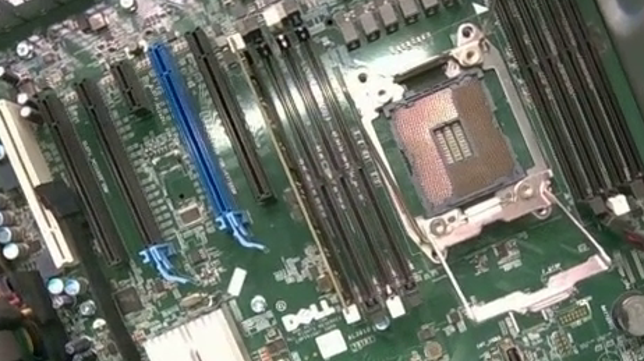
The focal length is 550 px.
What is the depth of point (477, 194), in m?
0.269
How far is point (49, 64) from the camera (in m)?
0.276
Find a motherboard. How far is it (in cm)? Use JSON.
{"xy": [345, 141], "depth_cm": 27.0}
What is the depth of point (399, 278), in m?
0.272
